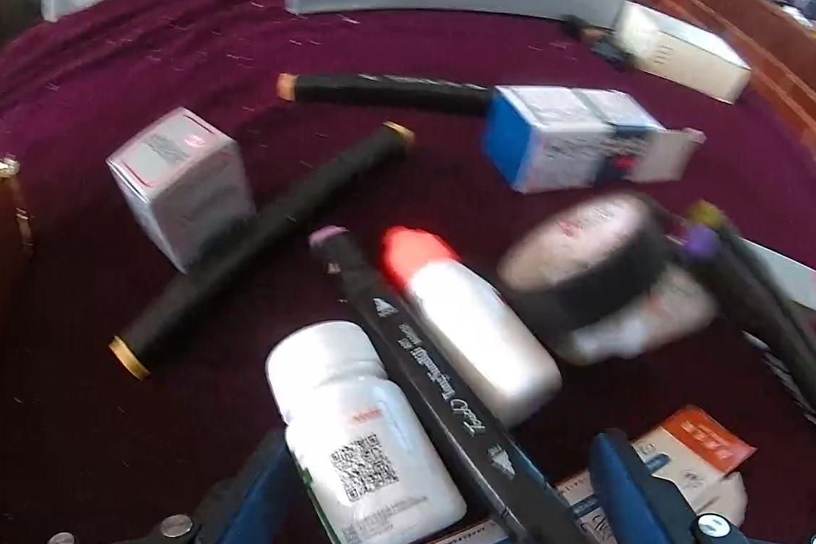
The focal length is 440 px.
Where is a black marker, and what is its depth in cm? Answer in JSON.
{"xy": [476, 445], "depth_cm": 9.4}
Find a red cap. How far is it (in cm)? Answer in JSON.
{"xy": [409, 251], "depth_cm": 12.9}
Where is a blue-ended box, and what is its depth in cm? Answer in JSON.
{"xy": [548, 138], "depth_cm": 16.1}
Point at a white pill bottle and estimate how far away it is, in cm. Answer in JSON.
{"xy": [381, 491], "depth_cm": 8.4}
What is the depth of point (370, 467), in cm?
8.6
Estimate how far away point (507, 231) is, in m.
0.169
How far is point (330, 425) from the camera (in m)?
0.090
